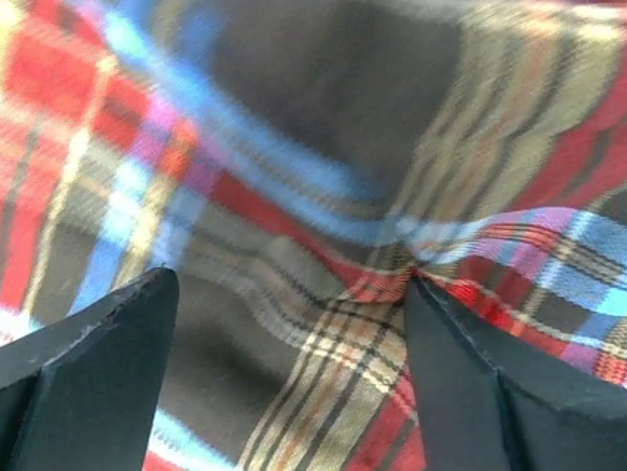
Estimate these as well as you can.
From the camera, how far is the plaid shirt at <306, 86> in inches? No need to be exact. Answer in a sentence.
Its depth is about 4 inches.
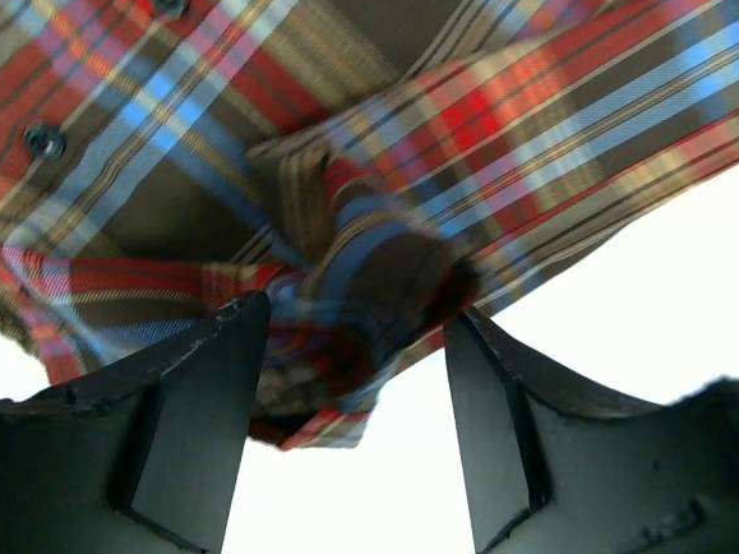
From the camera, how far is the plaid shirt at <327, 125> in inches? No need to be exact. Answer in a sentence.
Its depth is about 7 inches.
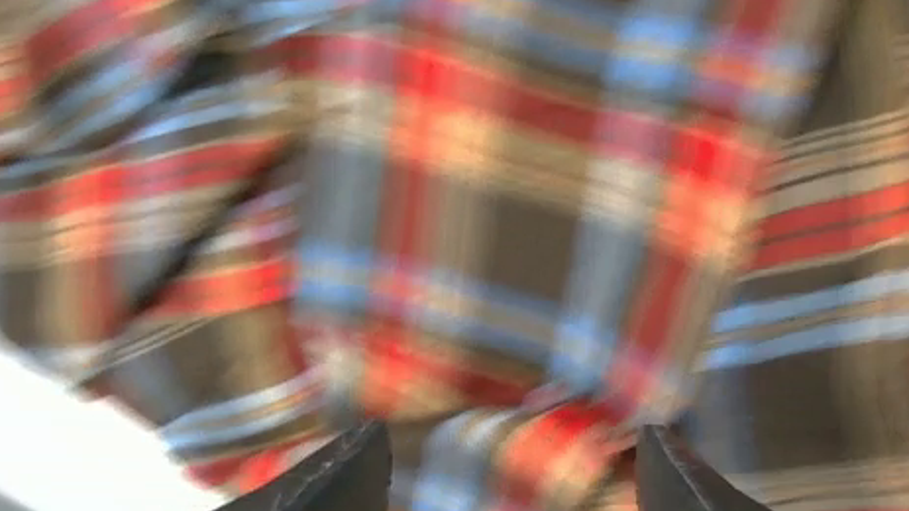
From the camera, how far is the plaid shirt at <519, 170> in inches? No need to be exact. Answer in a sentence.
Its depth is about 12 inches.
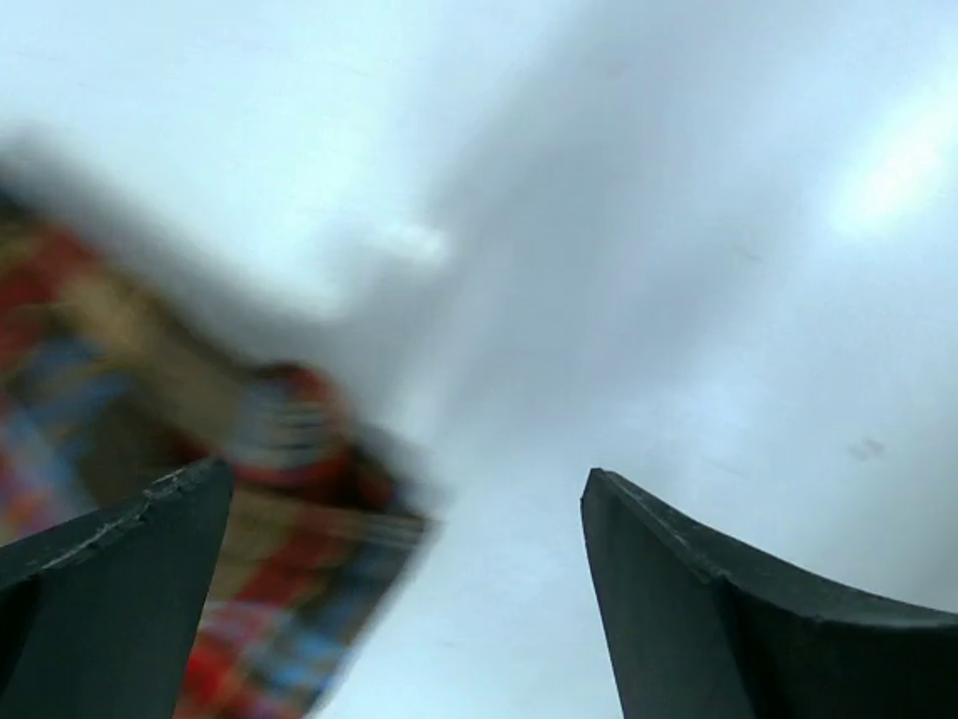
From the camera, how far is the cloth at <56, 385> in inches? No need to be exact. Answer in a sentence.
Its depth is about 8 inches.
